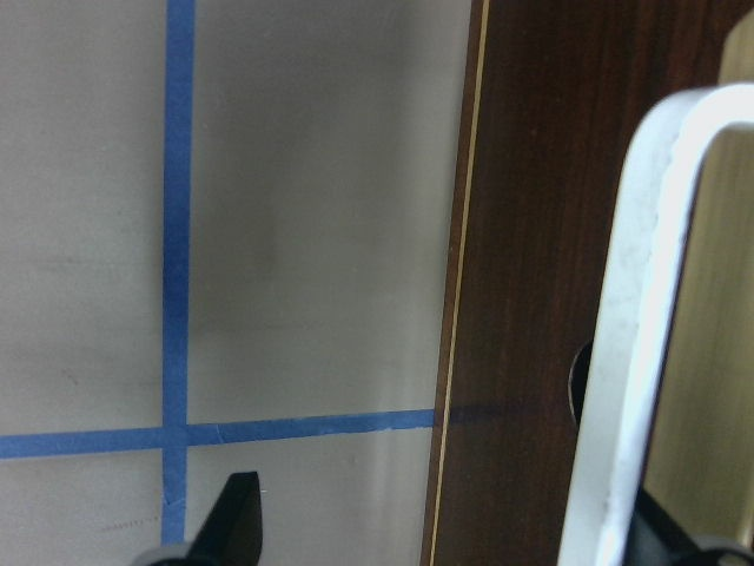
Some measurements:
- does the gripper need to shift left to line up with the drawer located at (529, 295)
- Nope
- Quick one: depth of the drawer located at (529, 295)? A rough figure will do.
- 21 centimeters
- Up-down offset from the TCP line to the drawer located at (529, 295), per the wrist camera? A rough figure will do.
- 5 centimeters up
